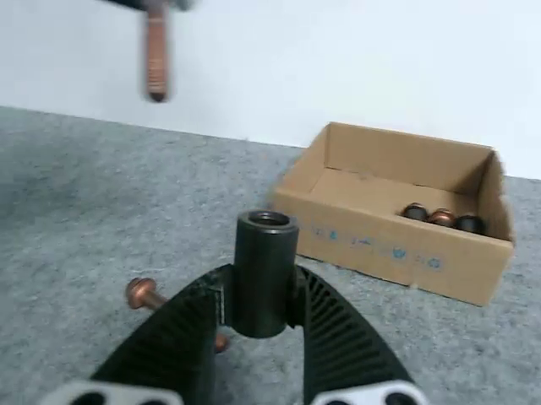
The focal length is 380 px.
Query: What length does the black metal sleeve have?
A) 0.039 m
B) 0.028 m
Result: A)
Query: the black metal sleeve, width
Result: 0.018 m.
Query: Compute the depth of the black metal sleeve in camera coordinates.
A) 0.228 m
B) 0.109 m
Result: B)
